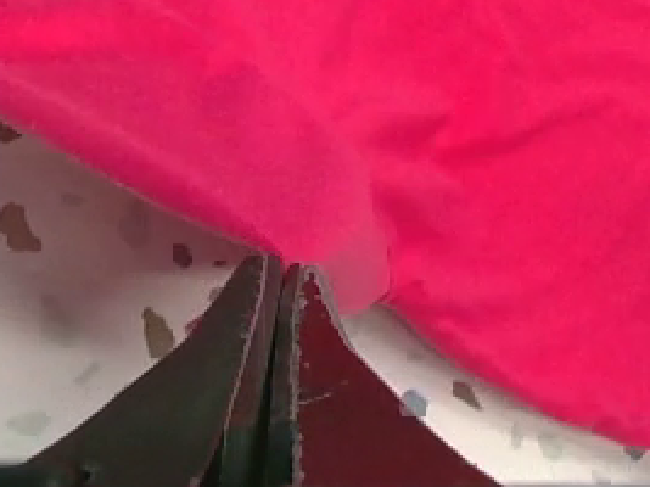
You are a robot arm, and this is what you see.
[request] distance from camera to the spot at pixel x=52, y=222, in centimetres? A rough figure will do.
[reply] I'd say 34 cm.
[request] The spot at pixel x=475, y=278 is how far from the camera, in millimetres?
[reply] Roughly 424 mm.
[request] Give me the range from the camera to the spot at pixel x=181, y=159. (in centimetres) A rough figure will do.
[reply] It's 32 cm away.
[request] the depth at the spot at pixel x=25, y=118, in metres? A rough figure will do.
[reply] About 0.30 m.
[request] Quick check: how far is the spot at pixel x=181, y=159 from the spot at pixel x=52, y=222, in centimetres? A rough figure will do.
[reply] 5 cm or so.
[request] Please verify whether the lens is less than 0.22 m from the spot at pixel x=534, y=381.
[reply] no
